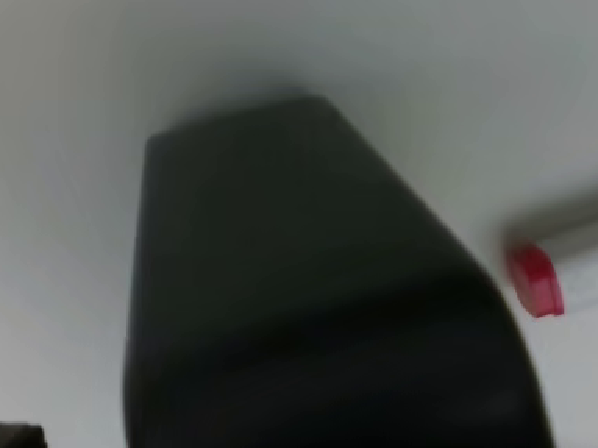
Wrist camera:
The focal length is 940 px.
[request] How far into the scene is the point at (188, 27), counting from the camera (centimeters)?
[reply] 16.4 centimeters
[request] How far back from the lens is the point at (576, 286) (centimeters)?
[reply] 17.4 centimeters
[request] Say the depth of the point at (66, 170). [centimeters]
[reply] 16.8 centimeters
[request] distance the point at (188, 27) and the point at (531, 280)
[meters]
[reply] 0.077 meters
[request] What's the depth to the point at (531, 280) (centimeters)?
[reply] 17.5 centimeters
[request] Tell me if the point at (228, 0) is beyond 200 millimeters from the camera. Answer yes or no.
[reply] no
